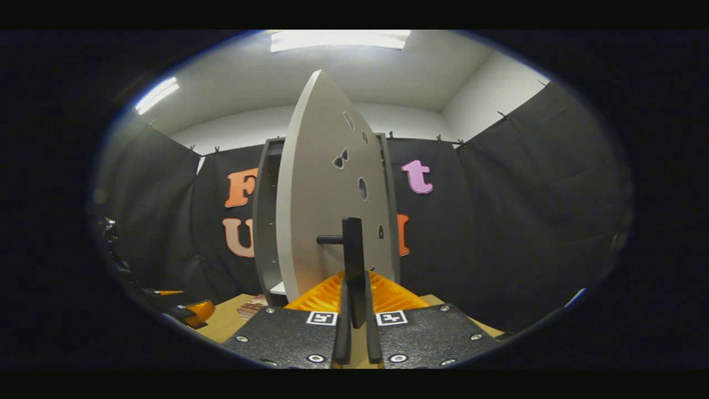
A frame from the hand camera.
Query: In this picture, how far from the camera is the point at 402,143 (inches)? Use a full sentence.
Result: The depth of the point at 402,143 is 47.7 inches.
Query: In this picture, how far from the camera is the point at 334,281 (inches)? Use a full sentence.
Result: The depth of the point at 334,281 is 4.7 inches.
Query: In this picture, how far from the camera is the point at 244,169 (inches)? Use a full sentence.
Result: The depth of the point at 244,169 is 37.7 inches.
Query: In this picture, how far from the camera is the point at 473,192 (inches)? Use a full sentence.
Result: The depth of the point at 473,192 is 40.7 inches.
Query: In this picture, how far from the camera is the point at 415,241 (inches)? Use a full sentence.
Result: The depth of the point at 415,241 is 40.2 inches.
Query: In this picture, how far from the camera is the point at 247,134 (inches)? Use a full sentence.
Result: The depth of the point at 247,134 is 64.6 inches.
